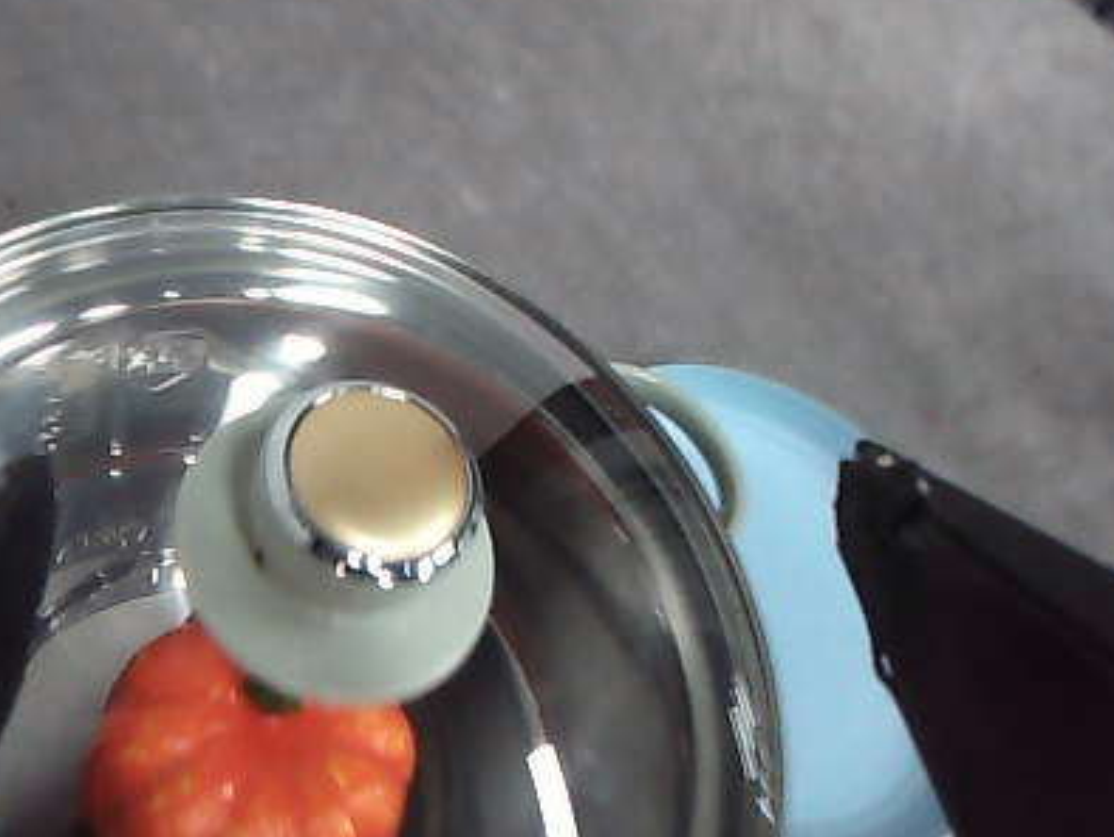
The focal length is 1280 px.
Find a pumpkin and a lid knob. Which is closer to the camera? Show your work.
Pumpkin: at (247, 795), depth ≈ 29.4 cm
Lid knob: at (349, 527), depth ≈ 25.0 cm
Compare the depths: 25.0 < 29.4
Closer to the camera: lid knob
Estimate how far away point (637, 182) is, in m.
0.670
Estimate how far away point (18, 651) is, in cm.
12.0
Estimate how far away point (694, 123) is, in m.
0.722
